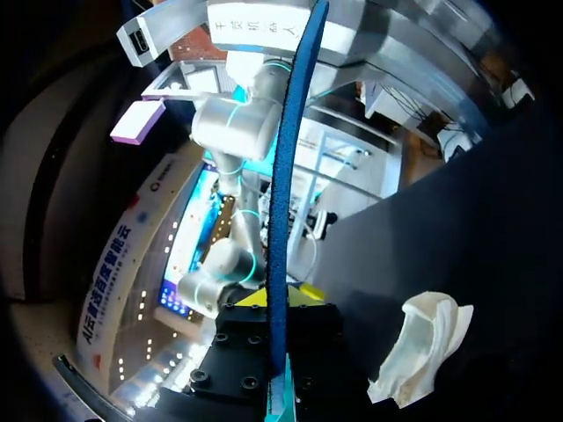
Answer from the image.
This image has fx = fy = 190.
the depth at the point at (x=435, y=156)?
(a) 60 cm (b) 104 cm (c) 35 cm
b
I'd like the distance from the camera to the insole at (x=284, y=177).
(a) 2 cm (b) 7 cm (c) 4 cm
b
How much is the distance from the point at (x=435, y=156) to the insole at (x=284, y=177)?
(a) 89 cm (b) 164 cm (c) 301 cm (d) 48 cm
b
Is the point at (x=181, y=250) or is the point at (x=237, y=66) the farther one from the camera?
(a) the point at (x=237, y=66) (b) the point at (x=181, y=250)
b
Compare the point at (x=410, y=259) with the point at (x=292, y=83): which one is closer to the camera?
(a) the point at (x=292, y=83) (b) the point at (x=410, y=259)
a
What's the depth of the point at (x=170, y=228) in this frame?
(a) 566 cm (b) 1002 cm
a
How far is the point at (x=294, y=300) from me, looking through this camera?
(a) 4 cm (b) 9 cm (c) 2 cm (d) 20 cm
b
